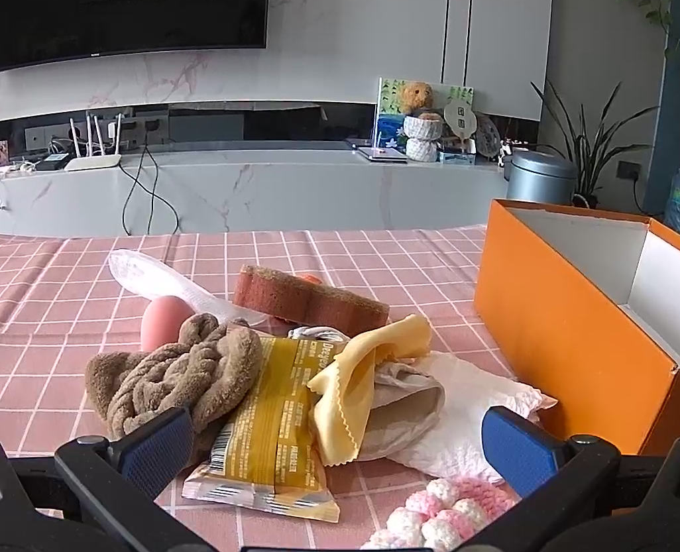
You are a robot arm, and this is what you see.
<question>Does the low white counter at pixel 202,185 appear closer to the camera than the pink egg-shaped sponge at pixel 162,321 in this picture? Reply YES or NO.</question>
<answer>NO</answer>
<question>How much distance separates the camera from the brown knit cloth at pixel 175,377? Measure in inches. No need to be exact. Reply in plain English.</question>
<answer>The camera sees the brown knit cloth at pixel 175,377 at a depth of 11in.</answer>
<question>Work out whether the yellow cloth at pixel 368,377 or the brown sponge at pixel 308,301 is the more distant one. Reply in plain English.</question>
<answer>Of the yellow cloth at pixel 368,377 and the brown sponge at pixel 308,301, the more remote from the camera is the brown sponge.</answer>
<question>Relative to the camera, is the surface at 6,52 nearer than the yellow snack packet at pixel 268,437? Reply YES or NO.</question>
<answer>NO</answer>
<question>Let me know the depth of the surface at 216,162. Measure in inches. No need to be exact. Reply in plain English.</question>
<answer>The camera sees the surface at 216,162 at a depth of 63in.</answer>
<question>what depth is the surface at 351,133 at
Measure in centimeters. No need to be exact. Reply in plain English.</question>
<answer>Looking through the camera, the surface at 351,133 is about 188cm away.</answer>
